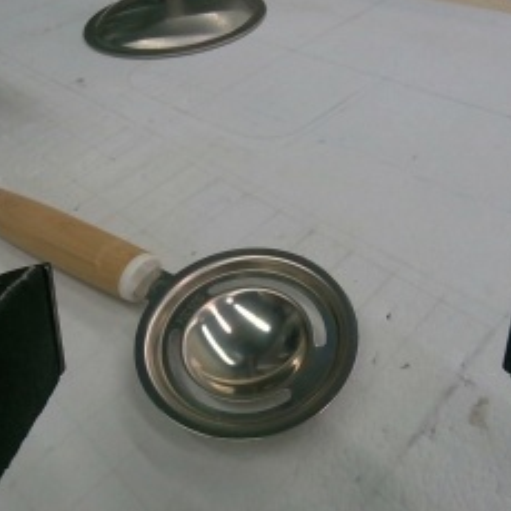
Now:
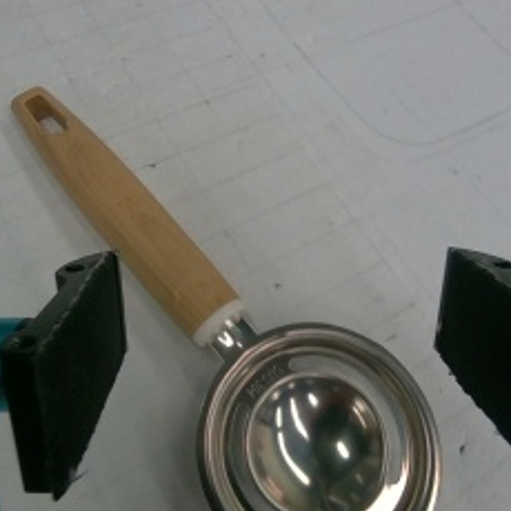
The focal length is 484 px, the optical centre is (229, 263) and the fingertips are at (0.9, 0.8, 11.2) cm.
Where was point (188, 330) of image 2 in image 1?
[115, 289]
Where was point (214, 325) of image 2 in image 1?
[132, 274]
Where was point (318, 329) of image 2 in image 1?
[227, 259]
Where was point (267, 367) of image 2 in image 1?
[190, 299]
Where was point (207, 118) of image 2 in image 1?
[115, 168]
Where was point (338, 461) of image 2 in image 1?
[262, 336]
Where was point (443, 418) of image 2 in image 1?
[364, 299]
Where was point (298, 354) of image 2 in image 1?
[215, 282]
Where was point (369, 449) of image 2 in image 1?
[288, 319]
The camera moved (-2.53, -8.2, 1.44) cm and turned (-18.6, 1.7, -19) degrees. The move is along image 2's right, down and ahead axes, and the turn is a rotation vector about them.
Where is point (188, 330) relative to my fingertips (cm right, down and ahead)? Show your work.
Match in image 1: (115, 289)
Lens distortion: small
Without the rotation = (115, 289) rotated by (18.6, -1.7, 19) degrees = (118, 87)
Disparity in y = 87 − 330 = -243 px
Pixels from centre = 87 − 263 = -176 px
Depth = (focal length × move down − pixels from centre × move ahead) ÷ disparity = (484 × (-8.2) − (-176) × 1.44) ÷ (-243) = (-3968.8 − (-253.44)) ÷ (-243) = -3715.36 ÷ (-243) = 15.3 cm
Right of the camera = (x − centre x) × depth ÷ focal length = (188 − 229) × 15.3 ÷ 484 = -1.3 cm
Down from the camera = (y − centre y) × depth ÷ focal length = (330 − 263) × 15.3 ÷ 484 = 2.1 cm
Offset = (right, down, depth) − fingertips = (-1.3, 2.1, 15.3) − (0.9, 0.8, 11.2) = (-2.2, 1.3, 4.1) cm
Between the fingers? no
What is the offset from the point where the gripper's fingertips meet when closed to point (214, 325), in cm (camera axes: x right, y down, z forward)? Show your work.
Match in image 1: (132, 274)
Lens distortion: small
Without the rotation = (132, 274) rotated by (18.6, -1.7, 19) degrees = (140, 77)
Disparity in y = 77 − 325 = -248 px
Pixels from centre = 77 − 263 = -186 px
Depth = (focal length × move down − pixels from centre × move ahead) ÷ disparity = (484 × (-8.2) − (-186) × 1.44) ÷ (-248) = (-3968.8 − (-267.84)) ÷ (-248) = -3700.96 ÷ (-248) = 14.9 cm
Right of the camera = (x − centre x) × depth ÷ focal length = (214 − 229) × 14.9 ÷ 484 = -0.5 cm
Down from the camera = (y − centre y) × depth ÷ focal length = (325 − 263) × 14.9 ÷ 484 = 1.9 cm
Offset = (right, down, depth) − fingertips = (-0.5, 1.9, 14.9) − (0.9, 0.8, 11.2) = (-1.4, 1.1, 3.7) cm
Between the fingers? no
